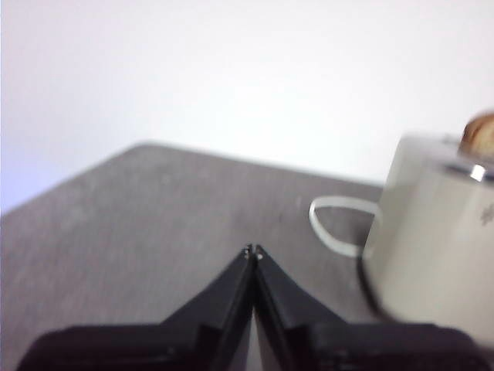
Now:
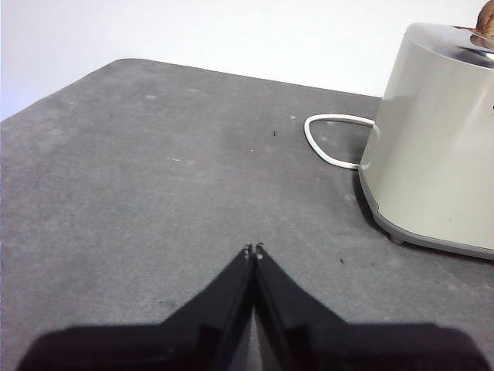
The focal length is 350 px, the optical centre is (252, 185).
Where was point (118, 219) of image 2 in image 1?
[130, 300]
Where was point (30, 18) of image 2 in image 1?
[62, 106]
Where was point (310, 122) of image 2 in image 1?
[315, 209]
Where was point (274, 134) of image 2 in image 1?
[280, 217]
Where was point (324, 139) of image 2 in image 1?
[328, 224]
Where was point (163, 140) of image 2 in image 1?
[176, 221]
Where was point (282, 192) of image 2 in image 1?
hidden
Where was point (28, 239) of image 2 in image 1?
[45, 318]
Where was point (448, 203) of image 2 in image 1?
[450, 294]
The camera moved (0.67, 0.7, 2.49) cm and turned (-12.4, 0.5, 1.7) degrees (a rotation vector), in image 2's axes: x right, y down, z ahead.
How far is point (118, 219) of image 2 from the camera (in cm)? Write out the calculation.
In image 1: (130, 300)
Lens distortion: small
Corrected for the turn = (130, 300) rotated by (12.4, -0.5, -1.7) degrees = (135, 224)
Disparity in x = 135 - 118 = 17 px
Pixels from centre = 135 - 252 = -117 px
Depth = (focal length * move right - pixels from centre * move ahead) / disparity = (350 * 0.67 - (-117) * 2.49) / 17 = (234.5 - (-291.33)) / 17 = 525.83 / 17 = 30.9 cm
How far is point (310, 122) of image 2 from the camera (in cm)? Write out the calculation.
In image 1: (315, 209)
Lens distortion: small
Corrected for the turn = (315, 209) rotated by (12.4, -0.5, -1.7) degrees = (312, 131)
Disparity in y = 131 - 122 = 9 px, too small to triangulate
Depth ≈ 57.3 cm
